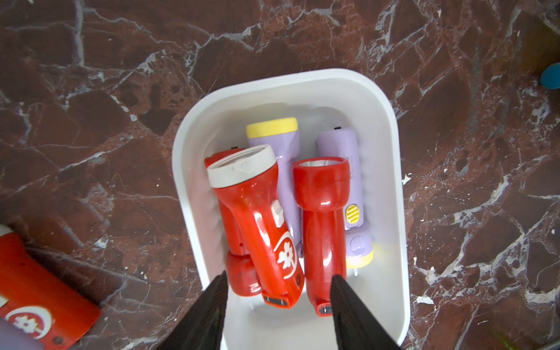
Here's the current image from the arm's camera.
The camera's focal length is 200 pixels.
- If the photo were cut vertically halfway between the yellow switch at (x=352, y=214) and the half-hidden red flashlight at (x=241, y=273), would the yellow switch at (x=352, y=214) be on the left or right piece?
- right
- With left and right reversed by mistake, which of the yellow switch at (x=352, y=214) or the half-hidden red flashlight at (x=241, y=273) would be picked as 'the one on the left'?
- the yellow switch
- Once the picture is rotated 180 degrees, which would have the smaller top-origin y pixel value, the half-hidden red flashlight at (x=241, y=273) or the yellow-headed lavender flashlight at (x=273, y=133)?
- the half-hidden red flashlight
